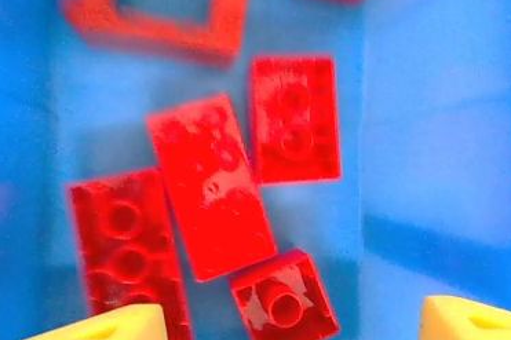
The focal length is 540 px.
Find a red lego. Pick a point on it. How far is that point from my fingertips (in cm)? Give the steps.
Where the fingertips would meet: at (293, 325), depth ~ 9.3 cm
Red lego: at (121, 214), depth ~ 19.1 cm
Forward = object depth - fingertip depth = 19.1 - 9.3 = 9.8 cm
Right of the fingertips ~ -6.0 cm
Down from the fingertips ~ -0.3 cm
Total distance = sqrt(forward**2 + right**2 + down**2) = sqrt(9.8**2 + (-6.0)**2 + (-0.3)**2) = 11.5 cm
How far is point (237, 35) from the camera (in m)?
0.19
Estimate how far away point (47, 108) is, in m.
0.20
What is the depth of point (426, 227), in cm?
17.0
